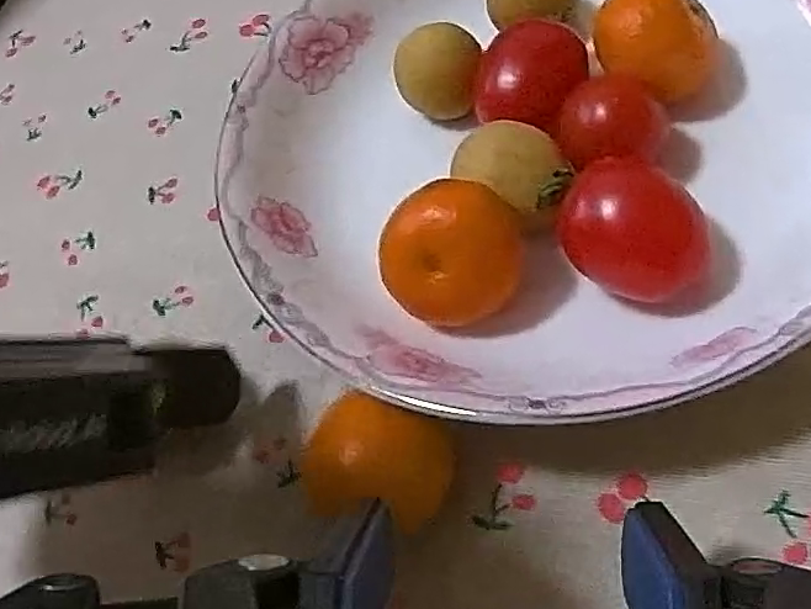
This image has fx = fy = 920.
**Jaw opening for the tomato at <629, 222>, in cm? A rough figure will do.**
4 cm

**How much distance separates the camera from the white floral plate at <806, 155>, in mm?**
230 mm

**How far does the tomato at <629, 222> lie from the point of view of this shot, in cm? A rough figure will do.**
20 cm

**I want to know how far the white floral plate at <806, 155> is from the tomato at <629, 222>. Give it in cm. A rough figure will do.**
6 cm

